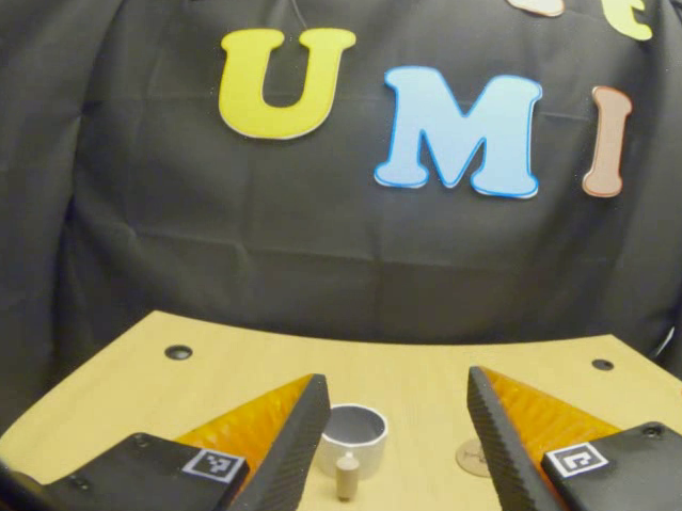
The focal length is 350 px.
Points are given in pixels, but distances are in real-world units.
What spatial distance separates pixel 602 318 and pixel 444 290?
480 mm

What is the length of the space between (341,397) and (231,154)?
638 millimetres

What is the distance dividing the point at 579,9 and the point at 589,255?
0.788 metres

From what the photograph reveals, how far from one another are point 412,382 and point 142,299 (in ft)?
2.524

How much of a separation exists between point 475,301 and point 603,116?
2.046ft

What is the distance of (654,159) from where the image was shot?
0.588m

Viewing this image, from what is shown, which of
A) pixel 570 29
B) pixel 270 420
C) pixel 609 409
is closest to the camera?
pixel 270 420

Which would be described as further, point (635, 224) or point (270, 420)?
point (635, 224)

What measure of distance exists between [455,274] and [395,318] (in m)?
0.183

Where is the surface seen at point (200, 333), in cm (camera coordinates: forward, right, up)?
(70.3, -31.6, -20.2)

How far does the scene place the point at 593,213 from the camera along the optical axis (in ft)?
2.165

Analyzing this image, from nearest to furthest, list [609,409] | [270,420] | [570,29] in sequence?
[270,420] < [609,409] < [570,29]

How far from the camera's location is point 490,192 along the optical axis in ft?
2.274

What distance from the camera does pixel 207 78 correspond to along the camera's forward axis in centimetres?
71.6

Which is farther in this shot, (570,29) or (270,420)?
(570,29)

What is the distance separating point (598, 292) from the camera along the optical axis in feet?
2.314

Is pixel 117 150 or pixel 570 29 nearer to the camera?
pixel 570 29

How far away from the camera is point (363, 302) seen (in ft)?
2.595

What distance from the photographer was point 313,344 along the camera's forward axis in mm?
732

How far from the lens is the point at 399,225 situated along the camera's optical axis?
740mm

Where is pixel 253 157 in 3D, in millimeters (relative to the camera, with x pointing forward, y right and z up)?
(749, -210, 253)

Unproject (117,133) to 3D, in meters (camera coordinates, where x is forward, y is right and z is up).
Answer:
(0.776, -0.662, 0.365)

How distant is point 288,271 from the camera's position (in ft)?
2.616
